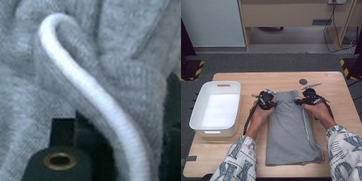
Along the viewing direction, how far away is the white drawstring at (95, 93)?
8.7 centimeters
What's the depth of the point at (4, 100) in this frame?
12.0 centimeters
Estimate how far from the lens the point at (15, 71) is.
12.1 centimeters
Distance of the point at (165, 130) from the lens?
8.3 centimeters
The point at (102, 71) is how far from the camera?
9.3 centimeters
The point at (85, 48) to the white drawstring at (95, 93), how far?
1.3 centimeters
depth from camera for the point at (159, 146)
8.3 centimeters
